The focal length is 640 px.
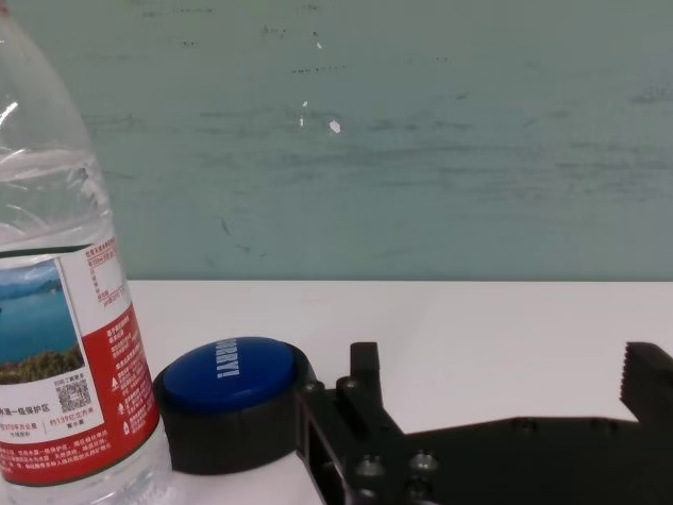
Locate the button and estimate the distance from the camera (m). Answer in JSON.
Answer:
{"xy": [232, 397], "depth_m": 0.291}

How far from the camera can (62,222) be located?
0.739ft

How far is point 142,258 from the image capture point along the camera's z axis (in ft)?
1.90

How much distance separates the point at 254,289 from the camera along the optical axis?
52.7cm

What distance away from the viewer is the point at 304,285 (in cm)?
52.3

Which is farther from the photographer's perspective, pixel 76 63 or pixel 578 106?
pixel 76 63

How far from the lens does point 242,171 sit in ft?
1.72

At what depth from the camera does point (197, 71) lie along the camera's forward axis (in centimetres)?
50.6

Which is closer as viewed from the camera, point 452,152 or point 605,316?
point 605,316

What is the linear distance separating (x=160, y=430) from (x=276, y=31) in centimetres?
31.4

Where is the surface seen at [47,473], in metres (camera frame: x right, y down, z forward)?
(-0.105, 0.081, 0.237)

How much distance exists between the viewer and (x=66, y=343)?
0.752 ft

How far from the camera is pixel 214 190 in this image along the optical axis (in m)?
0.54

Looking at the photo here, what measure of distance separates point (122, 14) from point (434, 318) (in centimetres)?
33.4

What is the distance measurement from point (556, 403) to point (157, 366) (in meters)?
0.24

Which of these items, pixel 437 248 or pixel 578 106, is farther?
pixel 437 248

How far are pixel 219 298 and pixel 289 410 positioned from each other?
232 mm

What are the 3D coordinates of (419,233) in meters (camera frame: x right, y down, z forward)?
(0.064, -0.015, 0.496)
